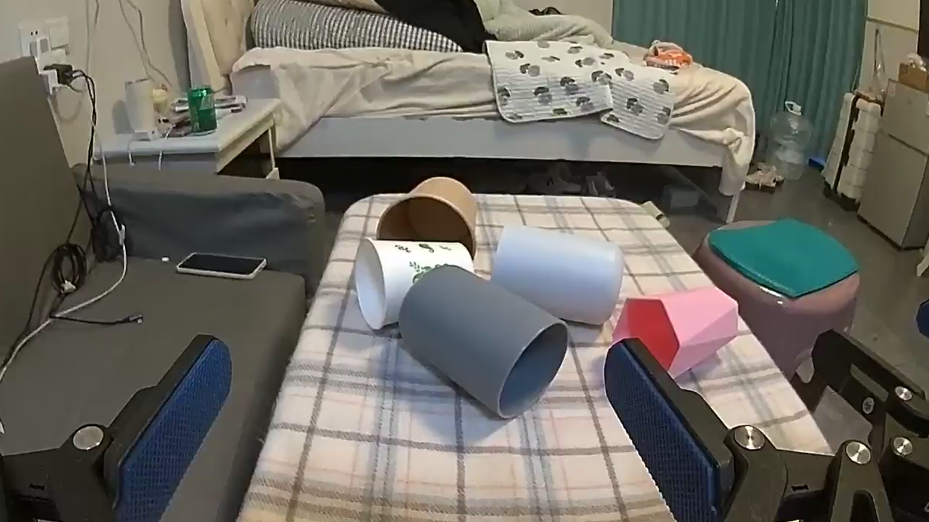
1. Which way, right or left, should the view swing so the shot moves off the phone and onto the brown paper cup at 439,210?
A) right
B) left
A) right
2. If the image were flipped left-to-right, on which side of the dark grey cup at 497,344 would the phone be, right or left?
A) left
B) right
B) right
